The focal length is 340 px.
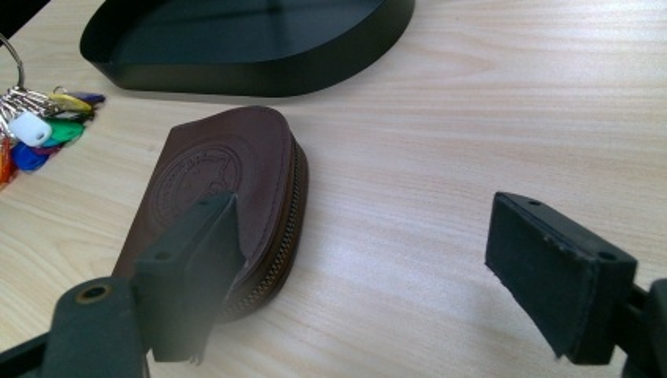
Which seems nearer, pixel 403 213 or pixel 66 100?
pixel 403 213

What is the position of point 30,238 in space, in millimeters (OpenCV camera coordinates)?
(-203, 34, 228)

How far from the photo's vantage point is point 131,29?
343 millimetres

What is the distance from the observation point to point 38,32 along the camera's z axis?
434 mm

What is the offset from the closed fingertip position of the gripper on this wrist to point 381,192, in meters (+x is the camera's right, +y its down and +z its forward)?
(0.015, -0.004, 0.054)

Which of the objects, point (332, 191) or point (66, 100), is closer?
point (332, 191)

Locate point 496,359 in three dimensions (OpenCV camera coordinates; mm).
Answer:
(57, 60, 118)

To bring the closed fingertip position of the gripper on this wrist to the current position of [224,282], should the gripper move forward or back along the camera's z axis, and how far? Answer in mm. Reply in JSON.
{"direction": "back", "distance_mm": 26}

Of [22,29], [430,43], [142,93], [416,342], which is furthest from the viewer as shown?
[22,29]

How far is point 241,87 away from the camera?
0.739ft

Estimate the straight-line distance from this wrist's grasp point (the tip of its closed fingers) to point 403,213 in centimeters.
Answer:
5.1

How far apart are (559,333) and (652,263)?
83 millimetres

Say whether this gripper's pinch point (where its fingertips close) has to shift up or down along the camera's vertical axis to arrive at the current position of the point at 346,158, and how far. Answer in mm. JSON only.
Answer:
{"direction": "up", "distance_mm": 23}

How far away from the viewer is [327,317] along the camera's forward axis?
0.144m

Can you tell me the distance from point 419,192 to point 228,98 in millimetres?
153

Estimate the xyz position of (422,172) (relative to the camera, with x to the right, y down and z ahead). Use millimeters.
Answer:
(43, -8, 165)

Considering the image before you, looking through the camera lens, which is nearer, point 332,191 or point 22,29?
point 332,191

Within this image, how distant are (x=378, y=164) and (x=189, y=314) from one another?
4.88 inches

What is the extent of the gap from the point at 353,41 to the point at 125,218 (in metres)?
0.174

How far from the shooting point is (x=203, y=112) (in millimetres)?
240

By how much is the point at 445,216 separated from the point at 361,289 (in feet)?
0.160

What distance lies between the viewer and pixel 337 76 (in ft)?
0.684

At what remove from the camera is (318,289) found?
5.96 inches

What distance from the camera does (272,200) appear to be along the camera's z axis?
0.148 metres

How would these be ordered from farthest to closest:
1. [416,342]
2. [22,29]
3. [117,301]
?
[22,29] > [416,342] > [117,301]

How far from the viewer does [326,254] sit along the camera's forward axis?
15.9 centimetres

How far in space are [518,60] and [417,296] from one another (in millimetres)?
135
